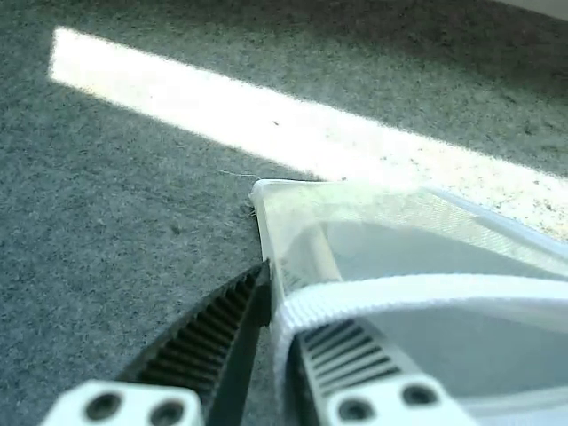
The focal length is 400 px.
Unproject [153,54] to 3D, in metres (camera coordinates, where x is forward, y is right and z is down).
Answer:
(0.346, -0.112, -0.136)

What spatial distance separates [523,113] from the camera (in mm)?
336

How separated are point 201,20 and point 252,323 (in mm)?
326

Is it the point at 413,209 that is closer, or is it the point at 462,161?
the point at 413,209

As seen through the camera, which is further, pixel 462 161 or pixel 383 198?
pixel 462 161

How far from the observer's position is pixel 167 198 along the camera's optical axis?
0.965 feet

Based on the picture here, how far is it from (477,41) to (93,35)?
34.3 centimetres

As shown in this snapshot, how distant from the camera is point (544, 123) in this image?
333 mm

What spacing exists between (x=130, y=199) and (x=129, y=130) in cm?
6.1

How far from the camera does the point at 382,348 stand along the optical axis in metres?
0.09

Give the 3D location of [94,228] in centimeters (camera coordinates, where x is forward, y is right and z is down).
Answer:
(28.3, -13.3, 1.1)

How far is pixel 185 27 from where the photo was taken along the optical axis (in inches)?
14.12

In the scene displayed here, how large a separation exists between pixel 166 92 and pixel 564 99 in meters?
0.34

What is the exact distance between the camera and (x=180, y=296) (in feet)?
0.87

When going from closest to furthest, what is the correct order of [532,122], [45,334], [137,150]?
[45,334]
[137,150]
[532,122]

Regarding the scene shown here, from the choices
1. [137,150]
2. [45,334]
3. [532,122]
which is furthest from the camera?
[532,122]

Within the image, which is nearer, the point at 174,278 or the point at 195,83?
the point at 174,278

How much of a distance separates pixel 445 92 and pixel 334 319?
0.30 m

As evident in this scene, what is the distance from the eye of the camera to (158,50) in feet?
1.14

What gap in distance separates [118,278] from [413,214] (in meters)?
0.20

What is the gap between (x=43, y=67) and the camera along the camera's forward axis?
33.7 centimetres

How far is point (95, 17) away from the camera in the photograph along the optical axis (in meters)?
0.36

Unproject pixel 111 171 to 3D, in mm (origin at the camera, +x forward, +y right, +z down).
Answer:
(301, -129, -31)
